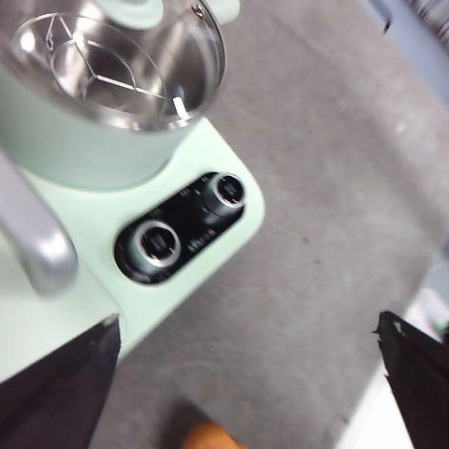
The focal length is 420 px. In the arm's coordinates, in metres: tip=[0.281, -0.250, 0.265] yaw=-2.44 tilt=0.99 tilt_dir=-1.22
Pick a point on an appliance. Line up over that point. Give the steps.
Appliance: at (123, 201)
Where the gripper would land: (94, 421)
Offset right in the image ~ -0.018 m (as if seen from straight overhead; perspective puts the point's pixel right of the landing spot)
Offset up in the image ~ 0.143 m
Image right, in the arm's axes = (cos(yaw), sin(yaw)) = (cos(-2.44), sin(-2.44)) = (-0.764, -0.645)
Image up, in the arm's axes = (-sin(yaw), cos(yaw)) = (0.645, -0.764)
Move = offset right * image right + offset up * image up = -0.018 * (-0.764, -0.645) + 0.143 * (0.645, -0.764) = (0.106, -0.098) m
New position = tip + move = (0.281, -0.250) + (0.106, -0.098) = (0.387, -0.348) m
Distance to move = sqrt(0.106**2 + (-0.098)**2) = 0.144 m
Lined up already (within 0.02 m)? 0.144 >= 0.02, so no
